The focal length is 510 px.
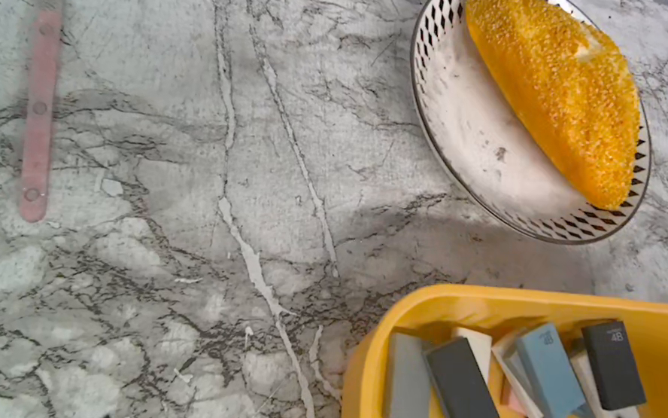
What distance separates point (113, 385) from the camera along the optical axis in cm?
25.4

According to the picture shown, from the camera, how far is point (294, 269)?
297 millimetres

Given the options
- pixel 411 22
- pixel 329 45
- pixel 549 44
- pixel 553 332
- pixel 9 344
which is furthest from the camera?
pixel 411 22

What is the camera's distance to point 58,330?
25.2 cm

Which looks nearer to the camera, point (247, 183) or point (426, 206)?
point (247, 183)

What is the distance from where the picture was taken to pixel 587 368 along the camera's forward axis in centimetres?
30.9

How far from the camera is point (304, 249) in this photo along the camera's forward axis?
0.990ft

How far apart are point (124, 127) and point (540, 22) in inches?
10.46

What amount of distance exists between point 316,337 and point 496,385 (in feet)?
0.378

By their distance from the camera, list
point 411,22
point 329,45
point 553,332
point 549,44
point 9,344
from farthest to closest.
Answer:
point 411,22
point 329,45
point 549,44
point 553,332
point 9,344

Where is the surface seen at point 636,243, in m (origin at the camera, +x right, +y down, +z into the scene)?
(0.234, 0.023, 0.386)

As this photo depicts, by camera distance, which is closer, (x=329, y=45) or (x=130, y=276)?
(x=130, y=276)

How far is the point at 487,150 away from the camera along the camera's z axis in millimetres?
355

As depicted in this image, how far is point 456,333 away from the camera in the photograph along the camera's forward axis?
30.2 cm

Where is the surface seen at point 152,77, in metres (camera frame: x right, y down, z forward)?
(-0.108, -0.074, 0.299)

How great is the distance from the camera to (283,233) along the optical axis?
0.985ft

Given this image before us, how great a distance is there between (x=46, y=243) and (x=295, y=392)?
0.146 m

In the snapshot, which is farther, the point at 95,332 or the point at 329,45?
the point at 329,45

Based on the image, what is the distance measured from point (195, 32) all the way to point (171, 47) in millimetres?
19

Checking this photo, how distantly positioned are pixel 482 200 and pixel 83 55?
0.250m

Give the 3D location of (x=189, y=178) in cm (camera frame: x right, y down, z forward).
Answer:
(-8.1, -1.7, 29.0)

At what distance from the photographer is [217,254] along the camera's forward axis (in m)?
0.285

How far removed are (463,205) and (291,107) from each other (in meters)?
0.132
